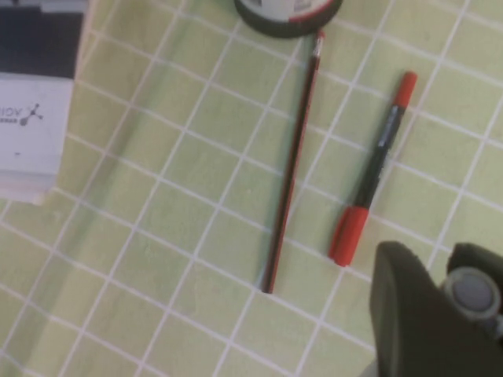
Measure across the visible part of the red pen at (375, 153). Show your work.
Real size ~ 14.2 cm
Edges: (336, 263), (405, 72)
Apparent size = sqrt((405 - 336)**2 + (263 - 72)**2) = 203 px
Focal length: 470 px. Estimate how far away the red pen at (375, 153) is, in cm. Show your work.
Depth = focal length * real size / apparent size = 470 * 14.2 / 203 = 32.9 cm
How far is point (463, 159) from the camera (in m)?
0.324
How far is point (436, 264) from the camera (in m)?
0.315
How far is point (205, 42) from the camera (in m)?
0.358
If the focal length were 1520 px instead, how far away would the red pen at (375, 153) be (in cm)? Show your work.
Depth = focal length * real size / apparent size = 1520 * 14.2 / 203 = 106.3 cm
